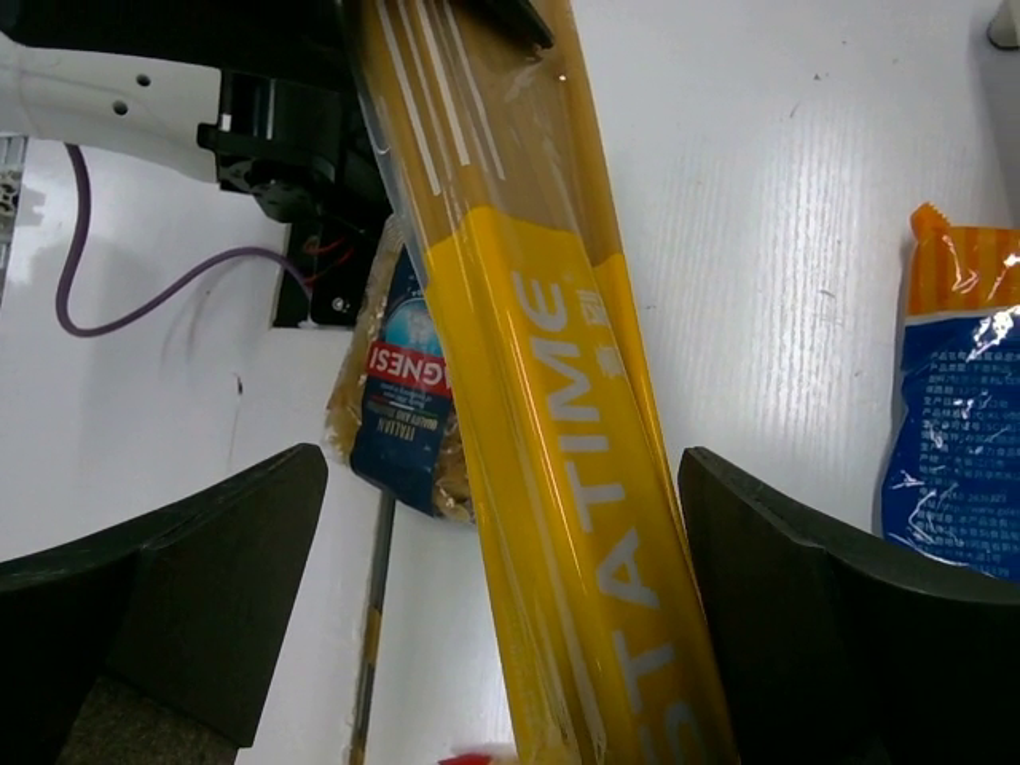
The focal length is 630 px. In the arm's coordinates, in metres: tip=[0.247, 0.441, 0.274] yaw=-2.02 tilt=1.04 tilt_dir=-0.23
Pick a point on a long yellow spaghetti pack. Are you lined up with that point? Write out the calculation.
Long yellow spaghetti pack: pixel (558, 399)
Spot straight below the gripper: (499, 458)
Offset right in the picture ≈ 0.021 m
Offset up in the picture ≈ 0.011 m
Picture right, in the arm's axes = (cos(yaw), sin(yaw)) = (cos(-2.02), sin(-2.02)) = (-0.434, -0.901)
Picture up, in the arm's axes = (-sin(yaw), cos(yaw)) = (0.901, -0.434)
Move = offset right × picture right + offset up × picture up = 0.021 × (-0.434, -0.901) + 0.011 × (0.901, -0.434) = (0.001, -0.024) m
Goal = tip + move = (0.247, 0.441) + (0.001, -0.024) = (0.248, 0.417) m
Length of the move = √(0.001² + (-0.024)²) = 0.024 m
Lined up (within 0.02 m)? 0.024 ≥ 0.02, so no
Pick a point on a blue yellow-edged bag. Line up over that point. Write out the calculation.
Blue yellow-edged bag: pixel (957, 431)
Spot straight below the gripper: (499, 458)
Offset right in the picture ≈ 0.147 m
Offset up in the picture ≈ 0.013 m
Picture right, in the arm's axes = (cos(yaw), sin(yaw)) = (cos(-2.02), sin(-2.02)) = (-0.434, -0.901)
Picture up, in the arm's axes = (-sin(yaw), cos(yaw)) = (0.901, -0.434)
Move = offset right × picture right + offset up × picture up = 0.147 × (-0.434, -0.901) + 0.013 × (0.901, -0.434) = (-0.052, -0.138) m
Goal = tip + move = (0.247, 0.441) + (-0.052, -0.138) = (0.195, 0.303) m
Length of the move = √((-0.052)² + (-0.138)²) = 0.147 m
Lined up before the move (within 0.02 m)? 0.147 ≥ 0.02, so no
